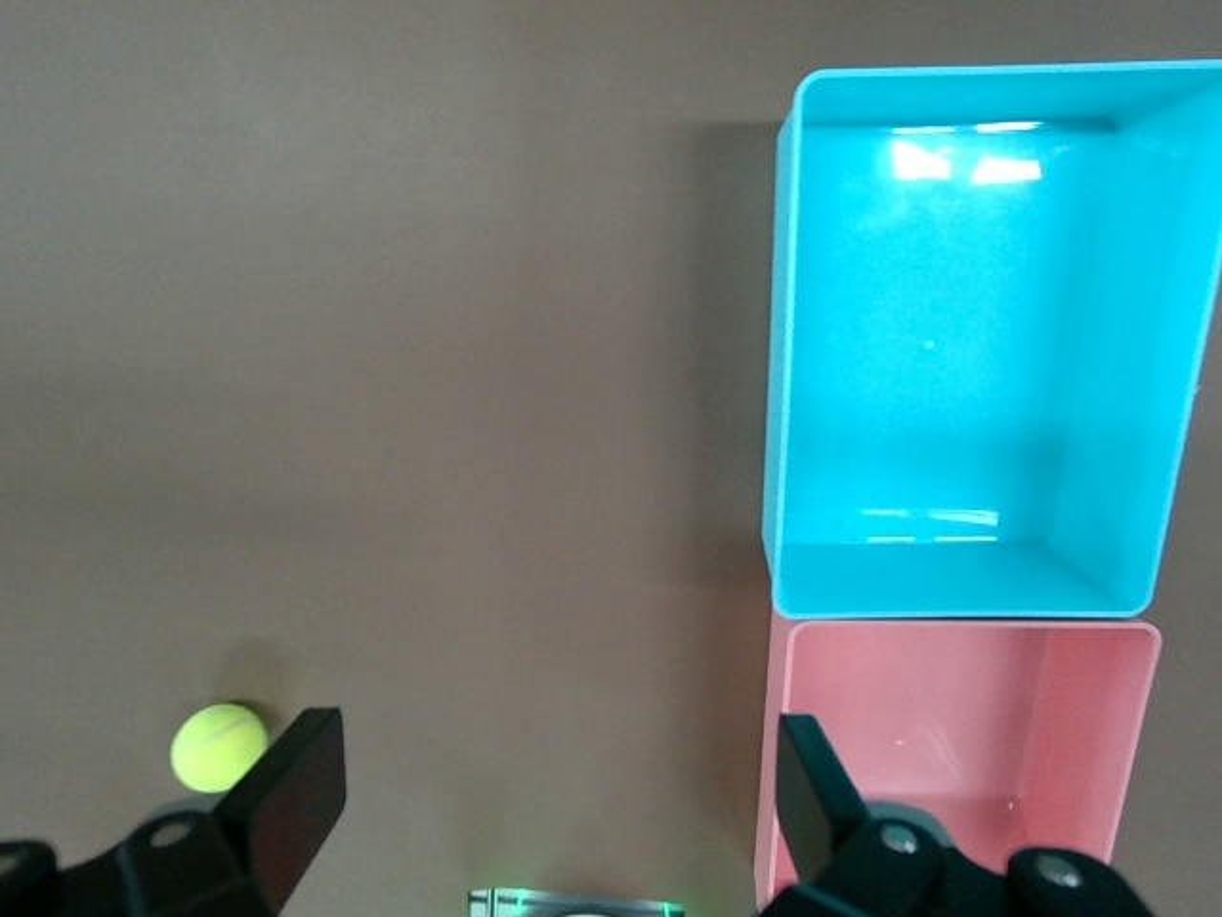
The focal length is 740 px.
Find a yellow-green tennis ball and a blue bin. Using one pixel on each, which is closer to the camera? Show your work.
Yellow-green tennis ball: at (218, 746), depth ≈ 57.6 cm
Blue bin: at (995, 272), depth ≈ 50.6 cm
Compare the depths: 50.6 < 57.6
Closer to the camera: blue bin
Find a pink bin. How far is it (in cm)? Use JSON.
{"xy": [999, 726], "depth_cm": 60.1}
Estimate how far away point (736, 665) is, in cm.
59.3
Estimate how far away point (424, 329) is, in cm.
52.7
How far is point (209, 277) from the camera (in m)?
0.520
